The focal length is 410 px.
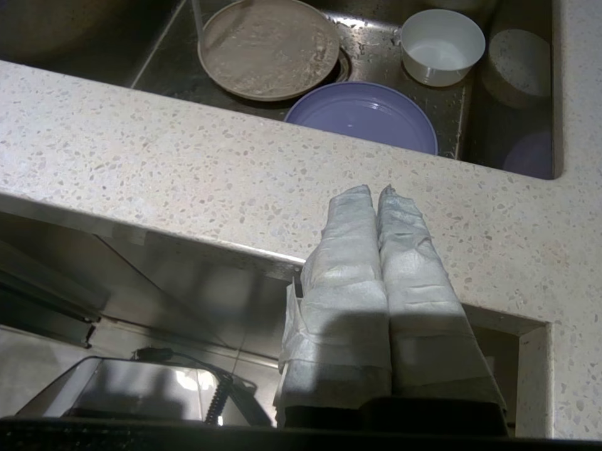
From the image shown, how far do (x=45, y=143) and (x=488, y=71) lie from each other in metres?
0.507

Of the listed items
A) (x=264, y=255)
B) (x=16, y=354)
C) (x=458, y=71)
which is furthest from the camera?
(x=16, y=354)

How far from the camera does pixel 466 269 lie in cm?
23.3

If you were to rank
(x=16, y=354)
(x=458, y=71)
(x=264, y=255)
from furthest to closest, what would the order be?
(x=16, y=354)
(x=458, y=71)
(x=264, y=255)

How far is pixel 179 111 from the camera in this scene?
0.288 meters

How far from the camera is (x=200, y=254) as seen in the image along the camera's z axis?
0.261 m

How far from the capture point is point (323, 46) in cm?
59.2

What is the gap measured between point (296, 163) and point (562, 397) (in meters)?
0.203

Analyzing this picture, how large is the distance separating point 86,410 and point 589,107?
2.885 ft

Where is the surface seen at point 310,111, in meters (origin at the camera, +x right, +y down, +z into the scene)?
(0.013, -0.154, 0.547)

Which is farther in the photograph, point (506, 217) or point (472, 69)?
point (472, 69)

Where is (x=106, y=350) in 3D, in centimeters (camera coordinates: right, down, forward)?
(-47.8, 30.9, 103.5)

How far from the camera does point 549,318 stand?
0.218 m

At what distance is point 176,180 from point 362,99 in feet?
1.181

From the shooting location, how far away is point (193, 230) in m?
0.249

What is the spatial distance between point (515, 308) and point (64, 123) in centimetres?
31.0

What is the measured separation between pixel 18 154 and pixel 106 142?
2.14 inches

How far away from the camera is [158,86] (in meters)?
0.602

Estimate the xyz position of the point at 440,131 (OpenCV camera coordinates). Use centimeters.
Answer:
(19.2, -13.0, 54.3)

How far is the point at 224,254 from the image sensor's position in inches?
9.91

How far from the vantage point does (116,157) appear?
0.895 ft

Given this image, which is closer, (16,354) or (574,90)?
(574,90)

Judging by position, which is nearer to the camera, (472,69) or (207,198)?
(207,198)
